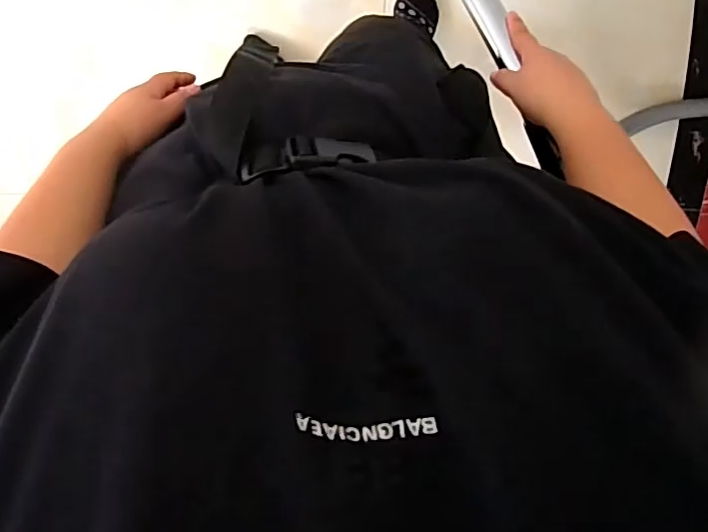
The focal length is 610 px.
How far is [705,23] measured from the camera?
49.65 inches

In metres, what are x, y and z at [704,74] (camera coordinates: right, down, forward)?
(0.908, -0.466, 1.322)

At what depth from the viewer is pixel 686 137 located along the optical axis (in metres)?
1.40

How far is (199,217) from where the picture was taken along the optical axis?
27.4 centimetres

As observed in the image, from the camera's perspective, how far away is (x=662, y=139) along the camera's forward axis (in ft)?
4.59

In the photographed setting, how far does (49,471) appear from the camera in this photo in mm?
188

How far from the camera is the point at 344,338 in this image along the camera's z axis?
0.738ft

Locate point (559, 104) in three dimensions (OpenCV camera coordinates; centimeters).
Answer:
(17.9, -13.5, 49.4)

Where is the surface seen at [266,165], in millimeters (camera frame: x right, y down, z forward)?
(-54, -62, 373)

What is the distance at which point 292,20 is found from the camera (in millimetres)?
1177

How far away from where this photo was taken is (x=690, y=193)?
4.871 ft

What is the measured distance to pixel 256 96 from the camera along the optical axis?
15.78 inches
